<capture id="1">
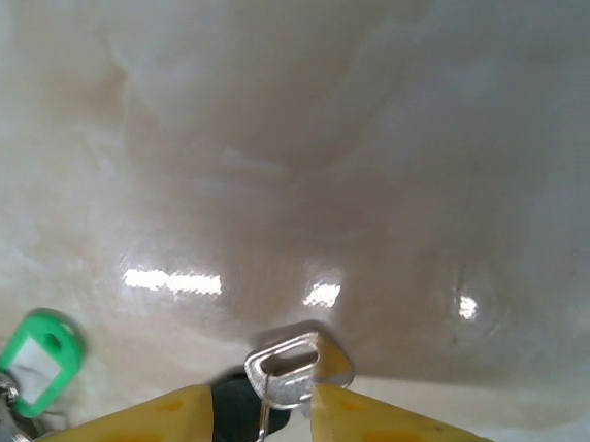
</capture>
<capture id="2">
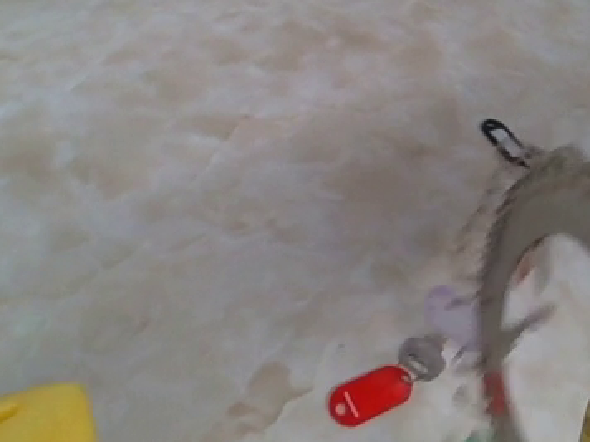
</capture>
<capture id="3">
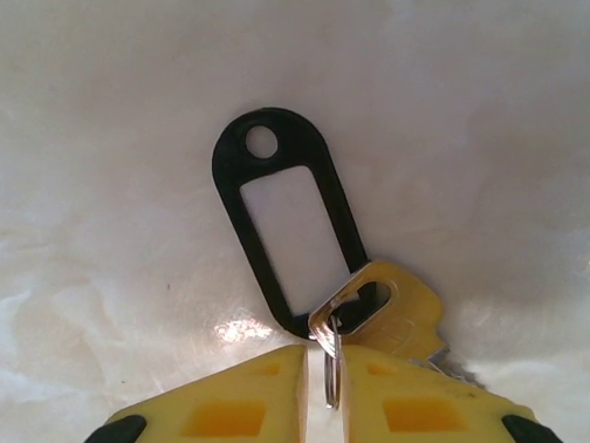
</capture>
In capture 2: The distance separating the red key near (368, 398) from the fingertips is 26 centimeters.
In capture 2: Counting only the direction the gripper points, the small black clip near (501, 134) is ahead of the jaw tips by 41 centimeters.
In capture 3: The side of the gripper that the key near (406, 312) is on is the right.
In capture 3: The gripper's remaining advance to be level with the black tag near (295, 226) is 1 centimeter.
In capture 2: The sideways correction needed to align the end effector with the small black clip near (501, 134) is 13 centimeters to the right.
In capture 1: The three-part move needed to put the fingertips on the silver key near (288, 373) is 1 centimeter to the right, 0 centimeters up and 1 centimeter forward.
